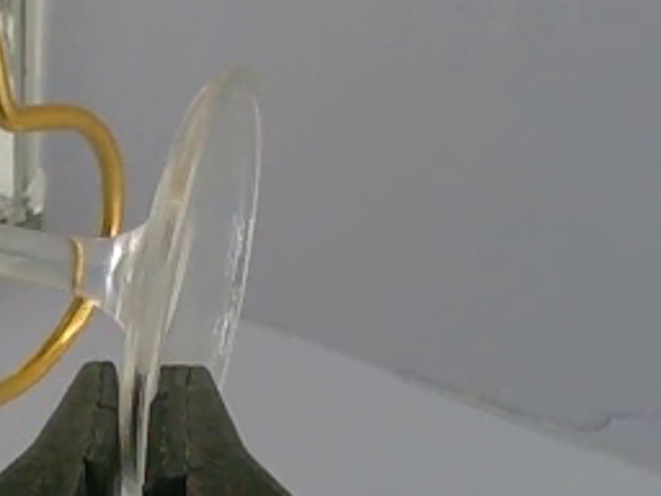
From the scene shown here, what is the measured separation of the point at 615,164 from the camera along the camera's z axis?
1.796 feet

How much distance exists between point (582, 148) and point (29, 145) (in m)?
0.355

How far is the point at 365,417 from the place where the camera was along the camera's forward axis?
61.1 cm

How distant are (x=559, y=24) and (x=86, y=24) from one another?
29.1 cm

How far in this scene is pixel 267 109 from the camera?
0.612 metres

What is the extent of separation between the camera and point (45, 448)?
104mm

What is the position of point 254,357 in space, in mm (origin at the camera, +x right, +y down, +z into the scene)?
(-49, 69, 644)

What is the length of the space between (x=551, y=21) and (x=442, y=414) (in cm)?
23.5

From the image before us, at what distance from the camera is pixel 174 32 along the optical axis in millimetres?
616

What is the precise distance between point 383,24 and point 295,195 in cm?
12.1

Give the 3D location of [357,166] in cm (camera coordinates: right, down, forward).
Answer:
(1.4, -4.8, 60.5)

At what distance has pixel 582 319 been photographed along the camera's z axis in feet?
1.931

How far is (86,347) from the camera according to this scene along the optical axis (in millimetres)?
628

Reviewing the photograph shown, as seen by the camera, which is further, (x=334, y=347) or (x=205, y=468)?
(x=334, y=347)

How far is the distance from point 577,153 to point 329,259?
0.164 metres

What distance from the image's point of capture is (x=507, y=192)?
57.6 cm

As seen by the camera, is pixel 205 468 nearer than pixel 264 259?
Yes

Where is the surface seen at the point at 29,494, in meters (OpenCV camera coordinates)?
(-0.028, 0.023, 0.091)

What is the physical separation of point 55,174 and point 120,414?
0.596 m

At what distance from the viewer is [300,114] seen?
1.988 ft
